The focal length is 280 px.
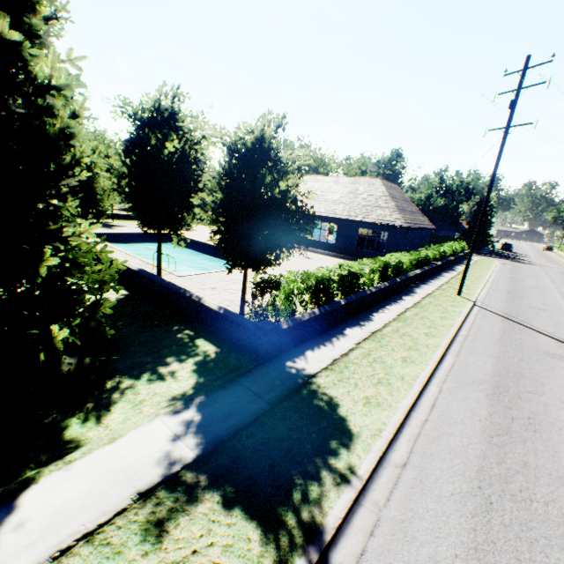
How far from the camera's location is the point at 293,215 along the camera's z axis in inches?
305

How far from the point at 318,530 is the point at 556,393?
8.04m

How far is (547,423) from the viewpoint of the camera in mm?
6367

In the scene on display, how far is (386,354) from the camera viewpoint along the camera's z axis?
8.45 meters

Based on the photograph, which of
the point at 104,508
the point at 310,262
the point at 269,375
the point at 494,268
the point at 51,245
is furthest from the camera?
the point at 494,268

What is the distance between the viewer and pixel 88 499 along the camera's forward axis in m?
3.67

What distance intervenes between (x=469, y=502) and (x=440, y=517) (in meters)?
0.66

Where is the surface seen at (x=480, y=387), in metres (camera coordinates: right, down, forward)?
(5.30, 2.81, 7.52)

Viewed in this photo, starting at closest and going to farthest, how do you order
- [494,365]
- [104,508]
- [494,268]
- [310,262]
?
[104,508]
[494,365]
[310,262]
[494,268]

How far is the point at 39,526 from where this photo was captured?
332 centimetres

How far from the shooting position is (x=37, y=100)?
4.73 meters

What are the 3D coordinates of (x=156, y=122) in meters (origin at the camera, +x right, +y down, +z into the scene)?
(-4.83, -6.12, 10.85)

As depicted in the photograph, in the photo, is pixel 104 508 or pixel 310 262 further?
pixel 310 262

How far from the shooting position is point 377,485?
4.45m

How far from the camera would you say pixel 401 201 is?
95.7ft

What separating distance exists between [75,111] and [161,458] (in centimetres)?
610

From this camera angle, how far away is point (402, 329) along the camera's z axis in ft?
34.6

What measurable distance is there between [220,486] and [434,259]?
26005mm

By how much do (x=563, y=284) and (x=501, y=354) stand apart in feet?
80.3

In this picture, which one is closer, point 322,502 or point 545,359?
point 322,502

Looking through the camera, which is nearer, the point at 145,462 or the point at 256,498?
the point at 256,498

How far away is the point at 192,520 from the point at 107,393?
3.29 m

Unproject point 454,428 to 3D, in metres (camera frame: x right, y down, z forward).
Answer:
(3.59, 3.06, 5.88)
